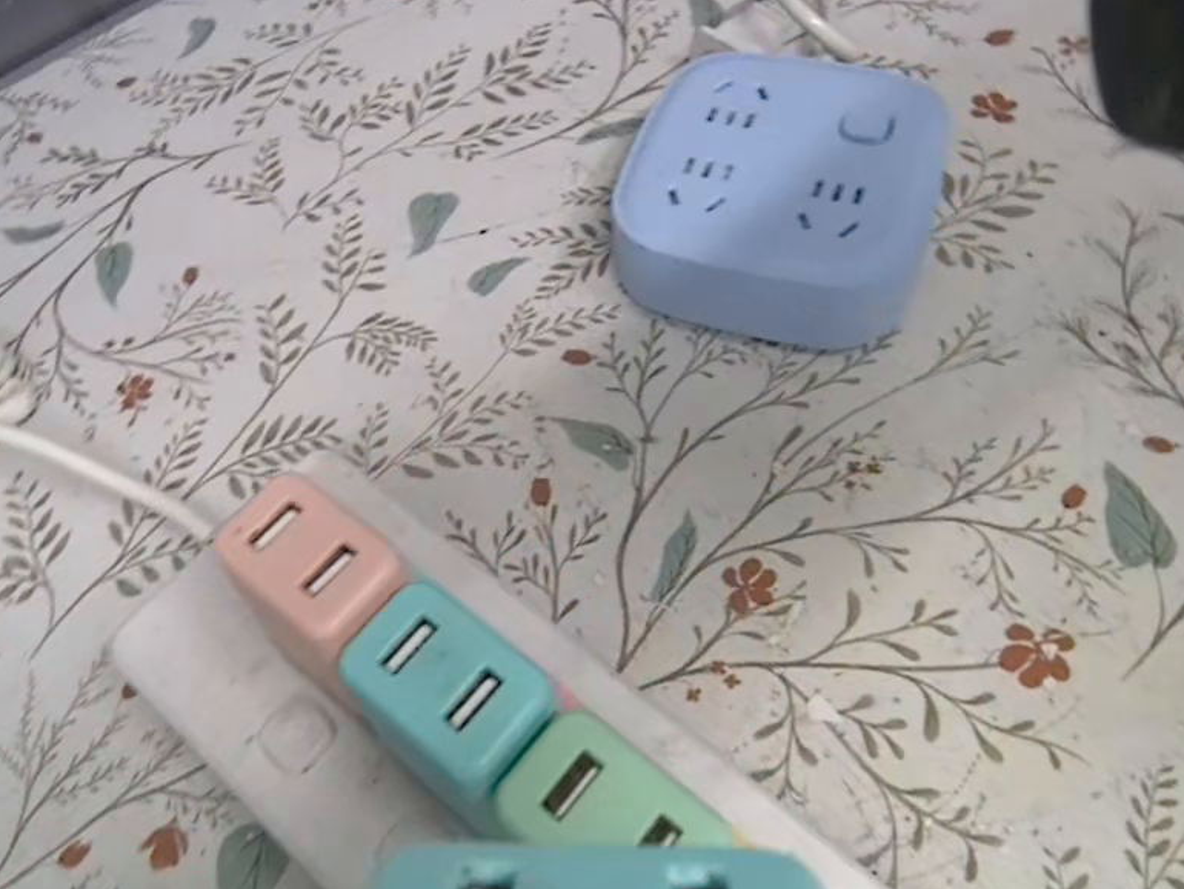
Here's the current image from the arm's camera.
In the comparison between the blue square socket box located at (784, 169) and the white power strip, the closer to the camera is the white power strip.
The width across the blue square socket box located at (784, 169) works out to 10 centimeters.
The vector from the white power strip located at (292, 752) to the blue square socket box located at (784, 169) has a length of 22 centimeters.
